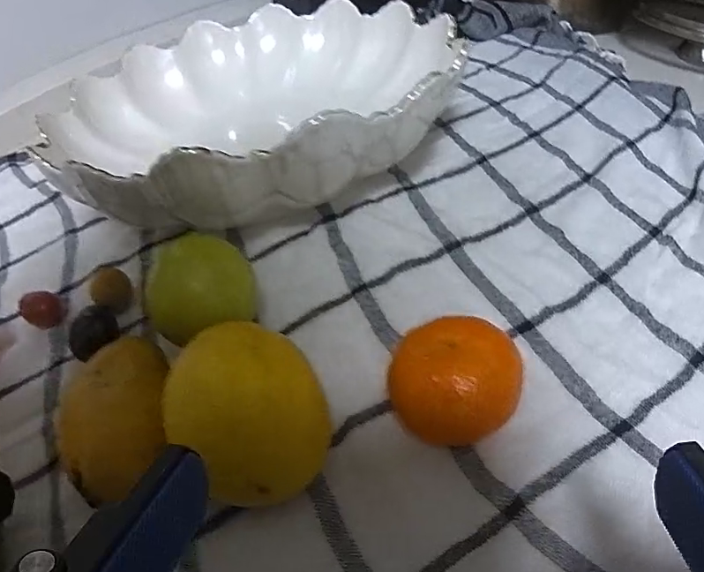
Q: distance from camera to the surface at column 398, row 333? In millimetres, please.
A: ~227 millimetres.
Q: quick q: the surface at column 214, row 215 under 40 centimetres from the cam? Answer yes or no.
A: Yes.
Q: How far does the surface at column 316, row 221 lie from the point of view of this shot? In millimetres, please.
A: ~295 millimetres.
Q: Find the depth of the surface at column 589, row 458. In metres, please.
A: ~0.169 metres.
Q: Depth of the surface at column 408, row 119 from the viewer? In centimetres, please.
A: ~26.1 centimetres.
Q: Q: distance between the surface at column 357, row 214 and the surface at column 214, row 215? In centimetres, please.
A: ~7.9 centimetres.
